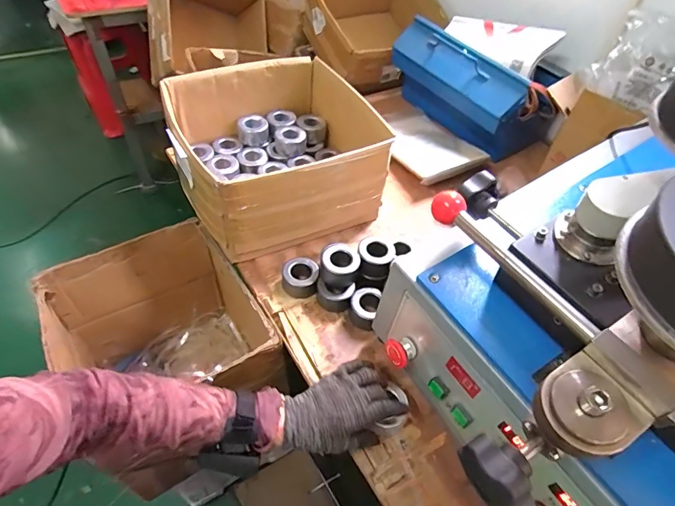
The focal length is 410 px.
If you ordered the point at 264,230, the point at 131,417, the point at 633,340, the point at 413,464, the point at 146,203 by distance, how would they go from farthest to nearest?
the point at 146,203 > the point at 264,230 > the point at 413,464 > the point at 131,417 > the point at 633,340

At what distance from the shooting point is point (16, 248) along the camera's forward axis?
1.582 metres

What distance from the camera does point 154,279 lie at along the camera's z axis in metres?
0.799

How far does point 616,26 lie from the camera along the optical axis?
0.829 m

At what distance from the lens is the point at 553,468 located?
0.388 meters

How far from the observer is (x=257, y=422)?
1.479ft

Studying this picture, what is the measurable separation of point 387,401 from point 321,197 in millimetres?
345

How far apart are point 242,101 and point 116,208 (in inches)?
43.80

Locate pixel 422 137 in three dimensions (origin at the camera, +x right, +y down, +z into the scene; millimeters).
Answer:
(196, -268, 960)

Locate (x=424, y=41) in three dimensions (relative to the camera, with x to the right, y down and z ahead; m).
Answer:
(0.197, -0.479, 0.946)

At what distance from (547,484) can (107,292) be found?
2.443 feet

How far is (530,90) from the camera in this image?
2.746 feet

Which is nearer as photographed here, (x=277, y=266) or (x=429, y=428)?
(x=429, y=428)

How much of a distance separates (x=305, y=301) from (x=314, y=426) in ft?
0.791

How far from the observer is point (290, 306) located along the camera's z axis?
0.665 m

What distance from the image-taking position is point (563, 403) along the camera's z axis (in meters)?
0.283

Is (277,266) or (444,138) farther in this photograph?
(444,138)

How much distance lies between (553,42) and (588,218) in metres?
0.681

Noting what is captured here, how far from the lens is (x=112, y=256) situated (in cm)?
71.8

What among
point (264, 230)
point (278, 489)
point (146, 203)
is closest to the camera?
point (264, 230)

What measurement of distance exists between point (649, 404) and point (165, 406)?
41.3 cm

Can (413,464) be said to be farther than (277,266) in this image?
No

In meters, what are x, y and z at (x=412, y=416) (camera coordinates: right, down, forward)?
(0.103, 0.225, 0.557)
